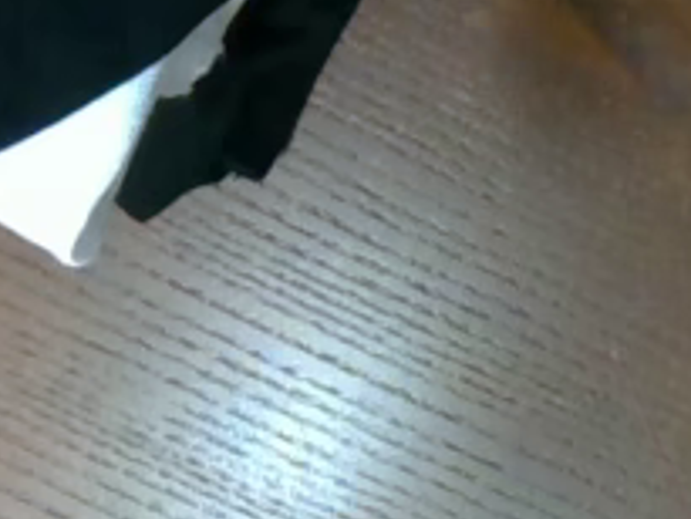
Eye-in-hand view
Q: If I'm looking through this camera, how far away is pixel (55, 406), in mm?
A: The estimated depth of pixel (55, 406) from the camera is 239 mm.
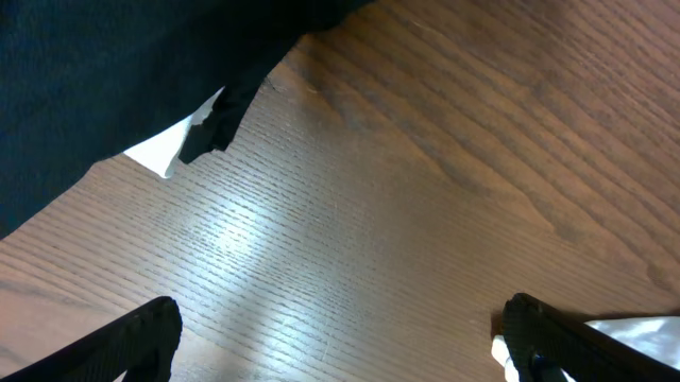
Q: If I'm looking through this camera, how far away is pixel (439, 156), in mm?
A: The estimated depth of pixel (439, 156) from the camera is 214 mm.
